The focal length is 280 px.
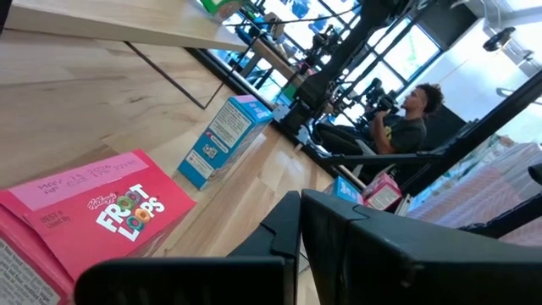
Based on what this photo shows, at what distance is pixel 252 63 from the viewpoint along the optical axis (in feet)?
6.55

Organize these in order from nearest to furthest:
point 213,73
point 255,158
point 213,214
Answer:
point 213,214, point 255,158, point 213,73

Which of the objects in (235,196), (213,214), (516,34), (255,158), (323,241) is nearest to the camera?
(323,241)

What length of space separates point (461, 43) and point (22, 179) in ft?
14.83

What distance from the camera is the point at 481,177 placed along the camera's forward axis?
2.85 m

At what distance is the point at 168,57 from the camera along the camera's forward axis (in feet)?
2.04

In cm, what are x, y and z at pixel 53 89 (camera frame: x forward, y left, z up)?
(31.2, 25.3, 7.6)

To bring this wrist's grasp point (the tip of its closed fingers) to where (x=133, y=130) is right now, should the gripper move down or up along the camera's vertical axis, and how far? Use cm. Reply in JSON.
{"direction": "up", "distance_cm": 5.2}

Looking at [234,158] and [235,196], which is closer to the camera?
[234,158]

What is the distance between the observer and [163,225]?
12.1 cm

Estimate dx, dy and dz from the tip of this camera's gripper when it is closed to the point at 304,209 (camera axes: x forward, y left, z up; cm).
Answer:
(-2.3, 0.0, 0.2)

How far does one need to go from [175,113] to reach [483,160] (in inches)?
145.35

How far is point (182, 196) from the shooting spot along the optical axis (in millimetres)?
142

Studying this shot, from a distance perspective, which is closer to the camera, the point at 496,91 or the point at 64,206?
the point at 64,206

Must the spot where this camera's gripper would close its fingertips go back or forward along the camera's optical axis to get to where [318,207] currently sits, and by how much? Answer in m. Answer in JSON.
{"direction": "back", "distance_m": 0.028}

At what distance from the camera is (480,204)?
250.1 centimetres

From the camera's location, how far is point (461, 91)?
362.4 cm

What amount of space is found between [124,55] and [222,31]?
0.21 meters

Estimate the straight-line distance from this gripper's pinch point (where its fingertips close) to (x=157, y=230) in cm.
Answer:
6.2

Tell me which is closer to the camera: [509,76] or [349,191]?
[349,191]

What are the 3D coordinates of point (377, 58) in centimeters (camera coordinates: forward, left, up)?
(385.6, -146.7, 137.3)

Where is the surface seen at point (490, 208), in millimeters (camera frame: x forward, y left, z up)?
(2362, -1894, -467)

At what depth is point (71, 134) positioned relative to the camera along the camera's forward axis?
283mm

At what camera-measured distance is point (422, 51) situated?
3.69 m

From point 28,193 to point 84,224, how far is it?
0.066 ft

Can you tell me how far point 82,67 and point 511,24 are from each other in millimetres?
4598

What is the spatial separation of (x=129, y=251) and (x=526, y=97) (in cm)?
79.9
